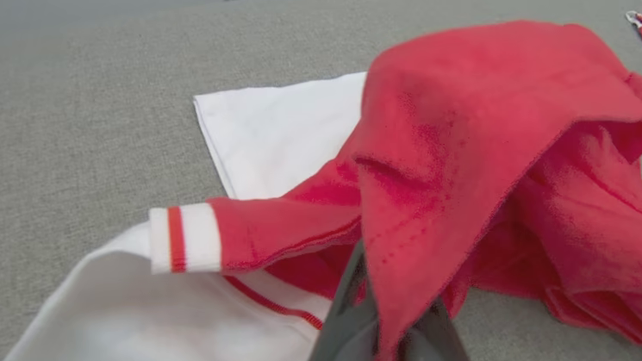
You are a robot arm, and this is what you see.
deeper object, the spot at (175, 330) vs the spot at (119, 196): The spot at (119, 196).
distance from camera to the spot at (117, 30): 33 cm.
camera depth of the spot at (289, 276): 17 cm.
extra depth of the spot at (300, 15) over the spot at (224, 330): 19 cm.
